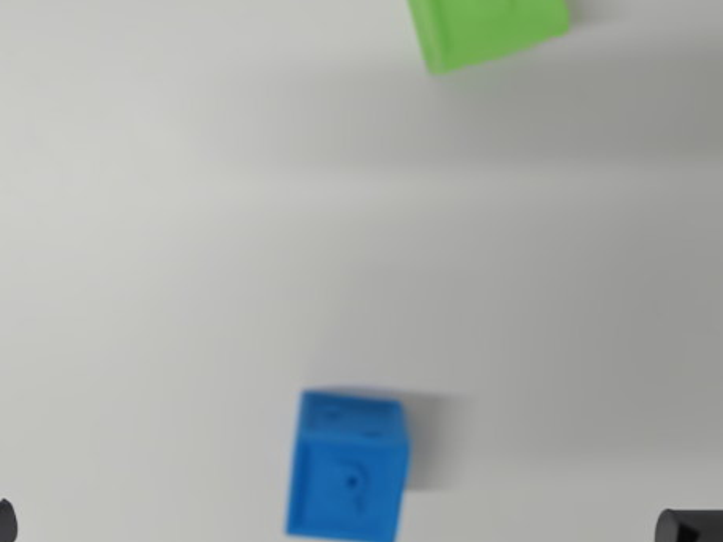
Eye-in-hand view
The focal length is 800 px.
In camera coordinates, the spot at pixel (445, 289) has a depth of 39.9 cm.
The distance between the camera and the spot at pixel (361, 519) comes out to 36.9 cm.
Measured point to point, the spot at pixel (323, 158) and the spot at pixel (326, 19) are 6.2 cm apart.
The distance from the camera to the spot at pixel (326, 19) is 37.2 cm.
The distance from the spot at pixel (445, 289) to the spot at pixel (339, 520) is 12.3 cm.
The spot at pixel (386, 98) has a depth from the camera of 38.0 cm.
